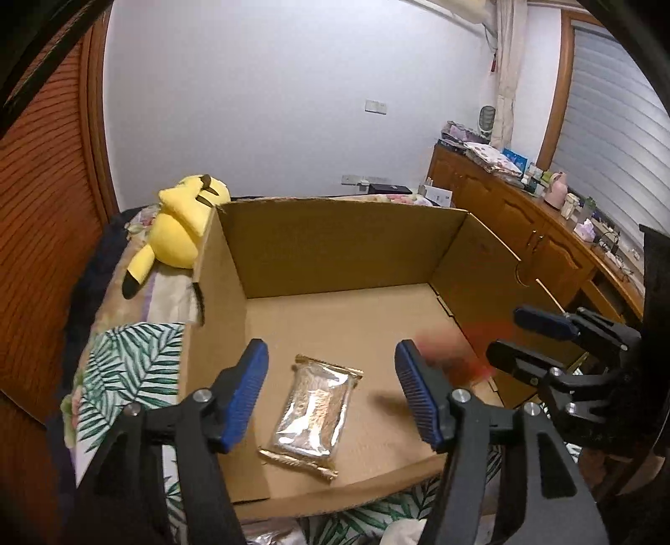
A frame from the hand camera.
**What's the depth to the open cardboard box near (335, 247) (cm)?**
28.7 cm.

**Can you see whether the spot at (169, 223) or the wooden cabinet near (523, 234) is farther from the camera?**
The wooden cabinet near (523, 234).

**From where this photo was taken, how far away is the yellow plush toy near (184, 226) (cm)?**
61.1 cm.

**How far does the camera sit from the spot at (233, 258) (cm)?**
26.3 cm.

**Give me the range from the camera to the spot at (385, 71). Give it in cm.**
136.1 cm.

